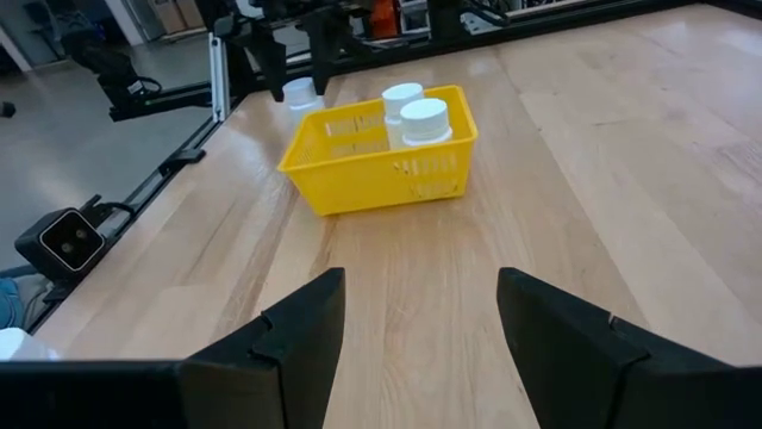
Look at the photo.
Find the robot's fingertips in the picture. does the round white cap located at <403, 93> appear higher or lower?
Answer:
In the picture, the round white cap located at <403, 93> appears higher than the robot's fingertips.
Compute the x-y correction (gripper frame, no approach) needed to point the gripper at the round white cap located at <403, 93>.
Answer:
Move the gripper 0.6 cm right and 3.8 cm up.
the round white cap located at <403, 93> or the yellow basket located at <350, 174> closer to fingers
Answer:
The yellow basket is nearest.
